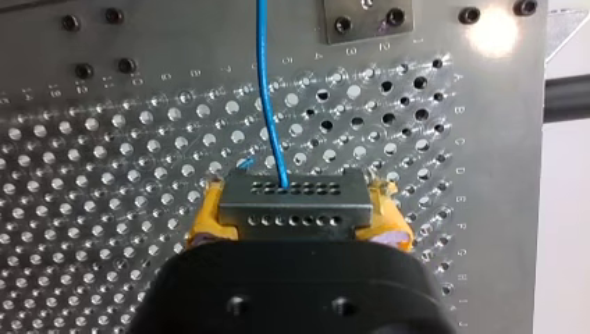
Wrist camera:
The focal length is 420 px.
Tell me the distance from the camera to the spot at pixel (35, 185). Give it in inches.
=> Roughly 12.2 inches.
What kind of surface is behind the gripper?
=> It is a grey metal panel with rows of holes marked with letters and numbers.
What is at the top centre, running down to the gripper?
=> A blue cable.
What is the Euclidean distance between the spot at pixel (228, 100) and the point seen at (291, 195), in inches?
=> I get 6.6 inches.
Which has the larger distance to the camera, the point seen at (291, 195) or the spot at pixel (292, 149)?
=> The spot at pixel (292, 149) is farther.
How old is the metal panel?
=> Can't tell from the photo.
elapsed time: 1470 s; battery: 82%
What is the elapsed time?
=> 1470 s.
